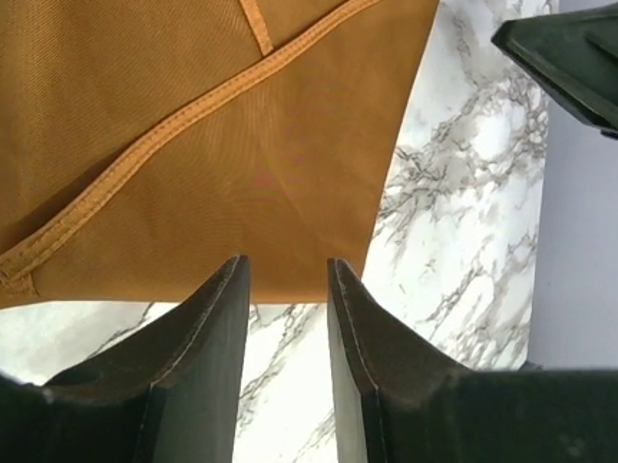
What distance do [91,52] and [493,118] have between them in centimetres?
36.4

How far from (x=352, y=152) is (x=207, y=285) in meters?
0.20

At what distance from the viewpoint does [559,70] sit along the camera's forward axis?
26.8cm

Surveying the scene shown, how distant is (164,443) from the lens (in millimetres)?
66

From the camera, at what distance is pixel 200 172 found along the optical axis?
226mm

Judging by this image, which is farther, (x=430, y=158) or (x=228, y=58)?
(x=430, y=158)

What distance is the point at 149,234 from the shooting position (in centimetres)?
20.3

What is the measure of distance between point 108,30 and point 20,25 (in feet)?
0.10

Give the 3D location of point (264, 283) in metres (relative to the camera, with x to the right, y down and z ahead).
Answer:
(-0.020, 0.023, 0.259)

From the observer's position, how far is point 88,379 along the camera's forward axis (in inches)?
2.86

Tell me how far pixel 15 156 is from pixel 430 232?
31.3 cm

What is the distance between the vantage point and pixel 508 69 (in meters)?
0.46

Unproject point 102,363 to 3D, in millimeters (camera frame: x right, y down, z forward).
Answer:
(-30, 19, 81)

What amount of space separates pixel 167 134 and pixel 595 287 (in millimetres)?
580

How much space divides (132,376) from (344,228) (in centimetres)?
24.1

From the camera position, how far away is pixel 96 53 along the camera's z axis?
178mm

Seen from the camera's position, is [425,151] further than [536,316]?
No

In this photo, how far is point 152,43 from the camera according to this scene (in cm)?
19.6

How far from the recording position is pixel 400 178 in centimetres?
36.6

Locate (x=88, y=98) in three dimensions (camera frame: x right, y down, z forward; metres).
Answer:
(-0.071, -0.043, 0.177)

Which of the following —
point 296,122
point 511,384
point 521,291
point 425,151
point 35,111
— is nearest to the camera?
point 511,384

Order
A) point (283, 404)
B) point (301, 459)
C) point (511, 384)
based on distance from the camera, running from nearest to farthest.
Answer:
point (511, 384) < point (283, 404) < point (301, 459)

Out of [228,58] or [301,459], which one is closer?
[228,58]
